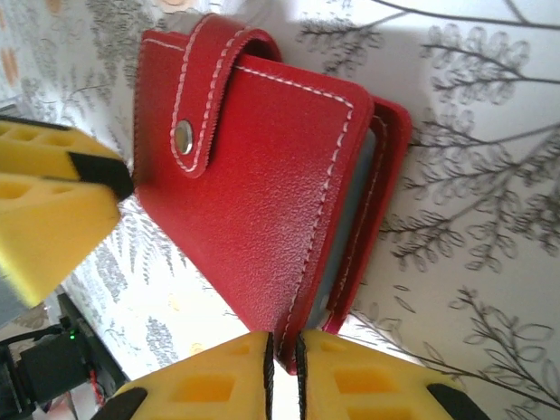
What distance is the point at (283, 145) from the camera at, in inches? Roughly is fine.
about 3 inches
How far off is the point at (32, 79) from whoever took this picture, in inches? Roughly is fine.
about 12 inches
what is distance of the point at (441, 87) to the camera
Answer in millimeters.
about 70 millimeters
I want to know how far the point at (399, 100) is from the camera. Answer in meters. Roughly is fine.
about 0.08 meters
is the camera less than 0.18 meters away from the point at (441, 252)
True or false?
true
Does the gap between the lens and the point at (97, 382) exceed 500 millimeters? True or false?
false
